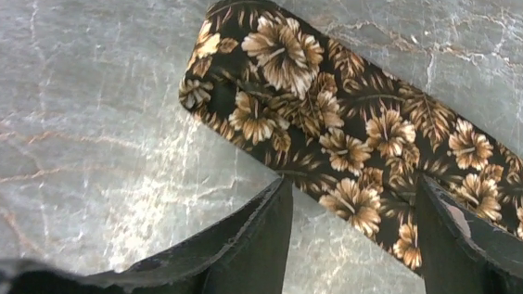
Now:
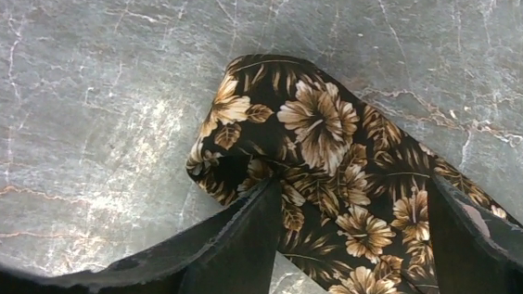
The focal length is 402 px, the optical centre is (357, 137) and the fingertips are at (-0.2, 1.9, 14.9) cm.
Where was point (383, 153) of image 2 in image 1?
[350, 81]
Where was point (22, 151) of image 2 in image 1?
[52, 102]
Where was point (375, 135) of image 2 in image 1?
[341, 66]
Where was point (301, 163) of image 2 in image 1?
[266, 84]
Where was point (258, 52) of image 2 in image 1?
out of view
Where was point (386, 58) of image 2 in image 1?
out of view
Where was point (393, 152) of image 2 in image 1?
[359, 80]
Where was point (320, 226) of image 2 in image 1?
[305, 146]
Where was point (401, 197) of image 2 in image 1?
[372, 117]
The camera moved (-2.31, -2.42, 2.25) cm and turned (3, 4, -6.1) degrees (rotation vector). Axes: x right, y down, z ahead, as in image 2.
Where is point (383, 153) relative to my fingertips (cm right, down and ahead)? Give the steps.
Match in image 1: (350, 81)
Lens distortion: small
With the camera's turn undone = (350, 81) rotated by (-3, -4, 6.1) degrees = (327, 100)
Disparity in x = 327 - 383 = -56 px
Pixels from centre = 327 - 357 = -30 px
Depth = (focal length × move right - pixels from centre × move ahead) / disparity = (402 × (-2.31) - (-30) × 2.25) / (-56) = (-928.62 - (-67.5)) / (-56) = -861.12 / (-56) = 15.4 cm
Right of the camera = (x - centre x) × depth / focal length = (383 - 357) × 15.4 / 402 = 1.0 cm
Down from the camera = (y - centre y) × depth / focal length = (153 - 137) × 15.4 / 402 = 0.6 cm
Offset = (right, down, depth) - fingertips = (1.0, 0.6, 15.4) - (-0.2, 1.9, 14.9) = (1.2, -1.3, 0.5) cm
Would closing now pinch that exact spot? maybe
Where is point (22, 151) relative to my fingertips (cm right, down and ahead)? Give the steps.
Match in image 1: (52, 102)
Lens distortion: small
With the camera's turn undone = (52, 102) rotated by (-3, -4, 6.1) degrees = (12, 86)
Disparity in y = 86 - 151 = -65 px
Pixels from centre = 86 - 137 = -51 px
Depth = (focal length × move down - pixels from centre × move ahead) / disparity = (402 × (-2.42) - (-51) × 2.25) / (-65) = (-972.84 - (-114.75)) / (-65) = -858.09 / (-65) = 13.2 cm
Right of the camera ≈ -11.2 cm
Down from the camera ≈ 0.5 cm
Offset = (right, down, depth) - fingertips = (-11.2, 0.5, 13.2) - (-0.2, 1.9, 14.9) = (-11.0, -1.4, -1.7) cm
Would closing now pinch that exact spot? no
